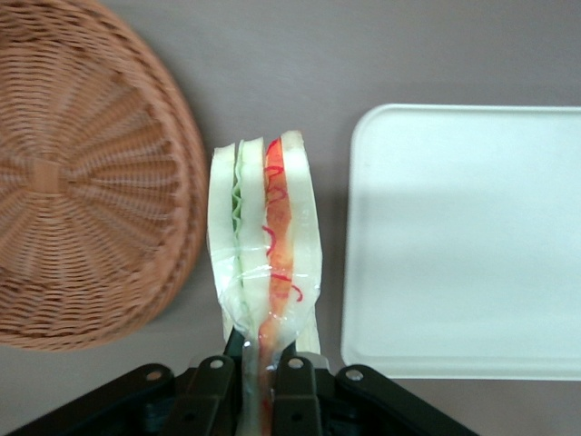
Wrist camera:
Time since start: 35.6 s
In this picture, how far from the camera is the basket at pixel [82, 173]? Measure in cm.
30.2

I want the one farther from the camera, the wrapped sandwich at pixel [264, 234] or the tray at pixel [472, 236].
tray

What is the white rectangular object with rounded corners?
A tray

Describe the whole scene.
A black gripper holds a sandwich in clear wrapping above a plain grey surface. A round brown woven basket is on the left, and an empty white tray is on the right.

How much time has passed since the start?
35.6 seconds

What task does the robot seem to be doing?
It seems to be moving a wrapped sandwich that it is holding in its gripper.

